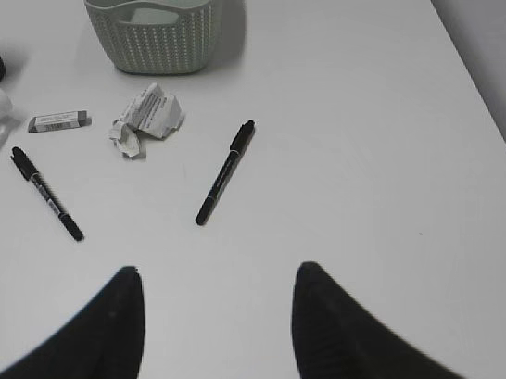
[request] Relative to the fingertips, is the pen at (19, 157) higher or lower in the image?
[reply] higher
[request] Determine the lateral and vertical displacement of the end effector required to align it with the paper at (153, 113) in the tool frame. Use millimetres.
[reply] 61 millimetres to the left; 33 millimetres down
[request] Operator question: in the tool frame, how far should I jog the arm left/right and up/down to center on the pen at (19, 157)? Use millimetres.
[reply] 191 millimetres to the left; 71 millimetres down
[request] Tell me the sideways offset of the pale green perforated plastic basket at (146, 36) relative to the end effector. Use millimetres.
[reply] 69 millimetres to the left
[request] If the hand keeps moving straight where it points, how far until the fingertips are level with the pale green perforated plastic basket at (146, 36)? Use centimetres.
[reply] 41.7 centimetres
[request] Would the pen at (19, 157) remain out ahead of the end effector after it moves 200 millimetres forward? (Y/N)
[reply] Y
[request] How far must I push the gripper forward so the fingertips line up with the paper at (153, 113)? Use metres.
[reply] 0.364 metres
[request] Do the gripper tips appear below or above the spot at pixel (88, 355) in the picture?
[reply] above
